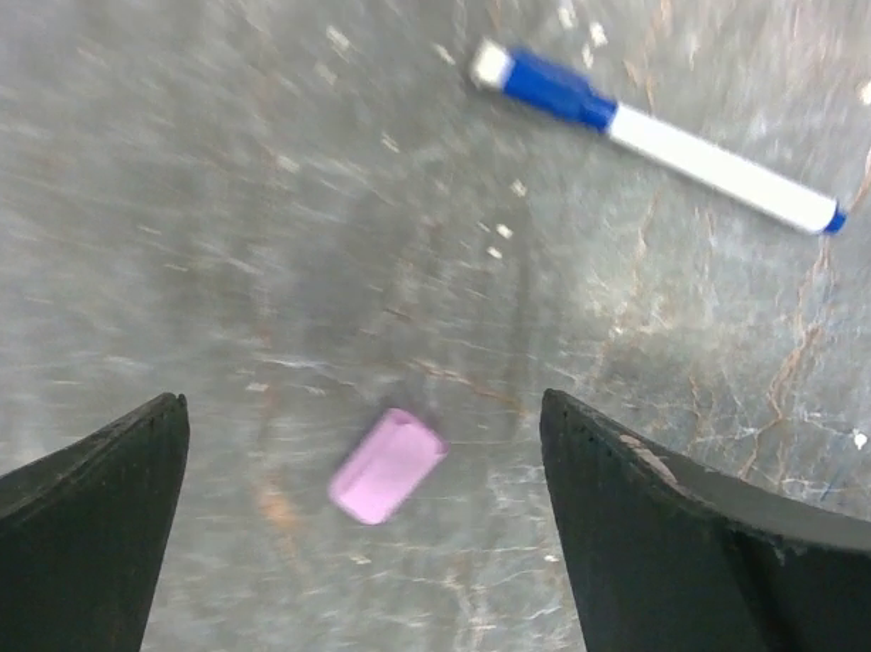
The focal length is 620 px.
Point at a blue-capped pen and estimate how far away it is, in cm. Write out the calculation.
Location: (512, 71)
Endpoints: (475, 55), (844, 220)
Size in the image = √((844 - 475)² + (220 - 55)²) = 404 px
Physical size ≈ 11.3 cm
Distance = focal length · physical size / size in the image = 620 · 11.3 / 404 = 17.3 cm
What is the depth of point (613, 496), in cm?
10.3
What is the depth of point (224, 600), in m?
0.254
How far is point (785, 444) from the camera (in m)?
0.198
